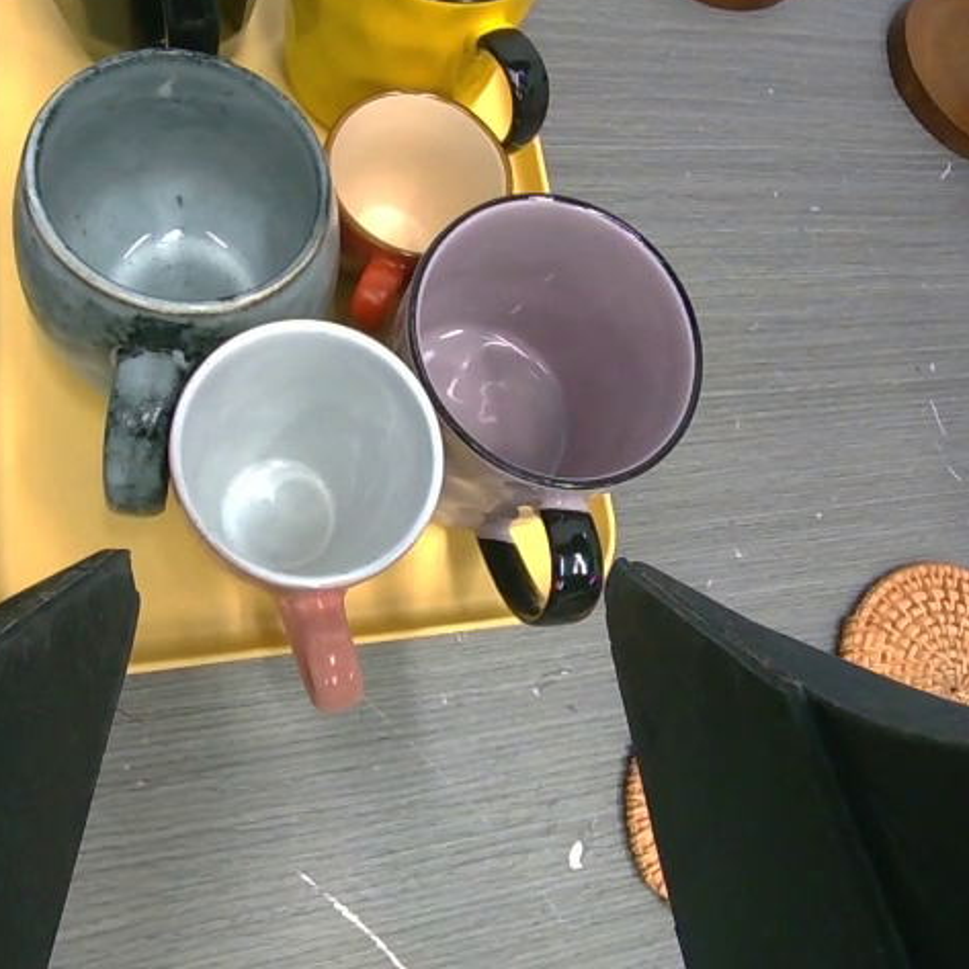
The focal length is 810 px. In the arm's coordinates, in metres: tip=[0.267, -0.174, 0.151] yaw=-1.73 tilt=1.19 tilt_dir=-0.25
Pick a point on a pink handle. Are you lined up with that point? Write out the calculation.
Pink handle: at (314, 619)
Spot straight below the gripper: (314, 611)
Gap right in the picture ~ -0.001 m
Gap up in the picture ~ -0.002 m
Picture right, in the arm's axes = (cos(yaw), sin(yaw)) = (cos(-1.73), sin(-1.73)) = (-0.159, -0.987)
Picture up, in the arm's axes = (-sin(yaw), cos(yaw)) = (0.987, -0.159)
Move = gap right * picture right + gap up * picture up = -0.001 * (-0.159, -0.987) + (-0.002) * (0.987, -0.159) = (-0.002, 0.001) m
New position = tip + move = (0.267, -0.174) + (-0.002, 0.001) = (0.265, -0.173) m
Distance to move = sqrt((-0.002)**2 + 0.001**2) = 0.002 m
Lined up (within 0.02 m)? 0.002 < 0.02, so yes
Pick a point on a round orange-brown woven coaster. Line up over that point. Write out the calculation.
Round orange-brown woven coaster: at (935, 625)
Spot straight below the gripper: (314, 611)
Gap right in the picture ~ 0.268 m
Gap up in the picture ~ 0.013 m
Picture right, in the arm's axes = (cos(yaw), sin(yaw)) = (cos(-1.73), sin(-1.73)) = (-0.159, -0.987)
Picture up, in the arm's axes = (-sin(yaw), cos(yaw)) = (0.987, -0.159)
Move = gap right * picture right + gap up * picture up = 0.268 * (-0.159, -0.987) + 0.013 * (0.987, -0.159) = (-0.030, -0.267) m
New position = tip + move = (0.267, -0.174) + (-0.030, -0.267) = (0.237, -0.441) m
Distance to move = sqrt((-0.030)**2 + (-0.267)**2) = 0.269 m
Lined up already (within 0.02 m)? 0.269 >= 0.02, so no
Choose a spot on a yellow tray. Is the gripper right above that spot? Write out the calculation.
Yellow tray: at (37, 513)
Spot straight below the gripper: (314, 611)
Gap right in the picture ~ -0.082 m
Gap up in the picture ~ 0.037 m
Picture right, in the arm's axes = (cos(yaw), sin(yaw)) = (cos(-1.73), sin(-1.73)) = (-0.159, -0.987)
Picture up, in the arm's axes = (-sin(yaw), cos(yaw)) = (0.987, -0.159)
Move = gap right * picture right + gap up * picture up = -0.082 * (-0.159, -0.987) + 0.037 * (0.987, -0.159) = (0.050, 0.075) m
New position = tip + move = (0.267, -0.174) + (0.050, 0.075) = (0.317, -0.099) m
Distance to move = sqrt(0.050**2 + 0.075**2) = 0.090 m
Lined up (within 0.02 m)? 0.090 >= 0.02, so no
